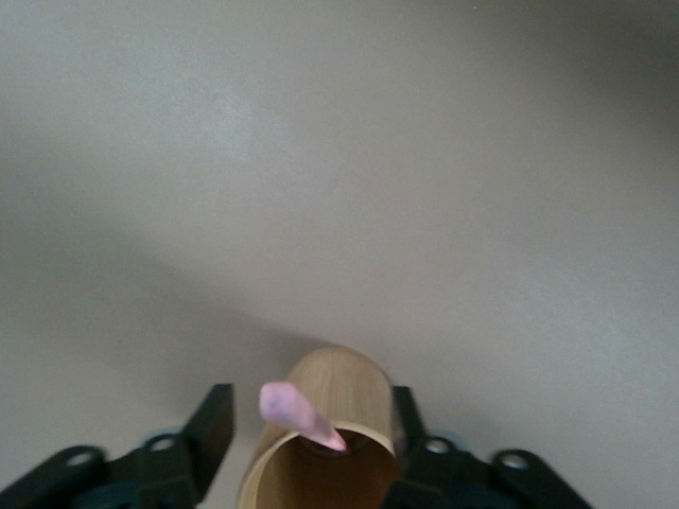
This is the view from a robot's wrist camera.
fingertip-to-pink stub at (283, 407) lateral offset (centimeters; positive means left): +0.3
